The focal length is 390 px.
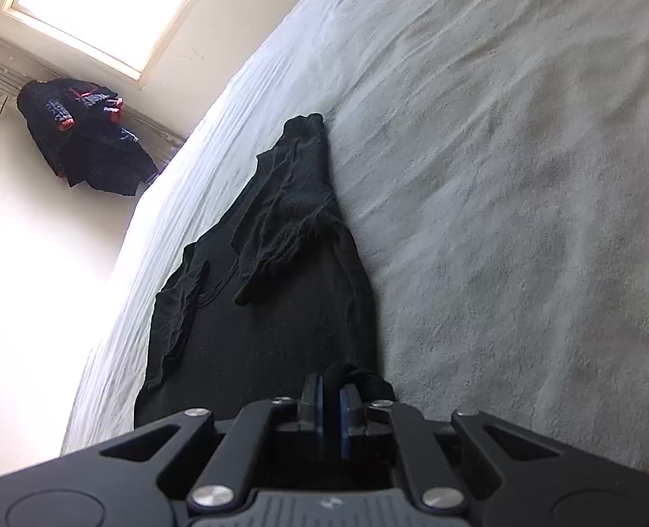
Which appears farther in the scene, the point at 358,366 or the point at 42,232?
the point at 42,232

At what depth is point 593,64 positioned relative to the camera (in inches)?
5.19

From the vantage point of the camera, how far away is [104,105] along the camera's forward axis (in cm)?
206.3

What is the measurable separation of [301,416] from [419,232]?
11.3 cm

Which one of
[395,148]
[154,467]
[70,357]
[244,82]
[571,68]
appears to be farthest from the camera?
[70,357]

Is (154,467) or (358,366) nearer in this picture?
(154,467)

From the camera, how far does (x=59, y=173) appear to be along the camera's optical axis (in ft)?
7.059

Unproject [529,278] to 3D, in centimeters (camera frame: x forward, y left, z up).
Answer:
(12.2, -7.1, -0.4)

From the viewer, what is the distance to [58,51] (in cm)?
193.1

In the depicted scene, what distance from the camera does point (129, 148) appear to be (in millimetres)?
2184

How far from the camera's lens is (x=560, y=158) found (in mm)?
132

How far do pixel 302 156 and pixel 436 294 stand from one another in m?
0.209

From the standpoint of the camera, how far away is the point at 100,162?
2125mm

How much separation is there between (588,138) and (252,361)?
225mm

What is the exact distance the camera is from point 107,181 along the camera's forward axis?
7.190 ft

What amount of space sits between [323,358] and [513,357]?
0.327 feet

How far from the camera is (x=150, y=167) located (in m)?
2.311

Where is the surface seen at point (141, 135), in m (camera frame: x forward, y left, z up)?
(2.391, 1.257, 0.898)

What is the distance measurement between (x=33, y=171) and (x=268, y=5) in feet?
6.034

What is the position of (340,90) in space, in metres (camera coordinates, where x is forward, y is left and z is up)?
(0.359, -0.015, 0.171)

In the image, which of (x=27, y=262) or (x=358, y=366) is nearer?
(x=358, y=366)

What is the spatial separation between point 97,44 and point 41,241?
1395mm

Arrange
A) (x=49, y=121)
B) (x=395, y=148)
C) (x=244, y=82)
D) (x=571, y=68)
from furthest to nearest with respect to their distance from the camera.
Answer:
(x=49, y=121), (x=244, y=82), (x=395, y=148), (x=571, y=68)
